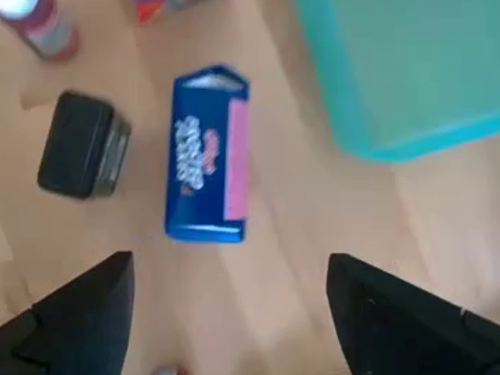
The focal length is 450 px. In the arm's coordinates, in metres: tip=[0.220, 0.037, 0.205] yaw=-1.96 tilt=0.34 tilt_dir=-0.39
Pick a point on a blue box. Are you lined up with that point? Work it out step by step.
Blue box: pixel (205, 208)
Spot straight below the gripper: (217, 233)
Offset right in the picture: about -0.005 m
Offset up in the picture: about 0.011 m
Picture right, in the arm's axes = (cos(yaw), sin(yaw)) = (cos(-1.96), sin(-1.96)) = (-0.379, -0.925)
Picture up, in the arm's axes = (-sin(yaw), cos(yaw)) = (0.925, -0.379)
Move = offset right * picture right + offset up * picture up = -0.005 * (-0.379, -0.925) + 0.011 * (0.925, -0.379) = (0.012, 0.000) m
Goal = tip + move = (0.220, 0.037) + (0.012, 0.000) = (0.232, 0.037) m
Distance to move = sqrt(0.012^2 + 0.000^2) = 0.012 m
Lined up (within 0.02 m)? 0.012 < 0.02, so yes
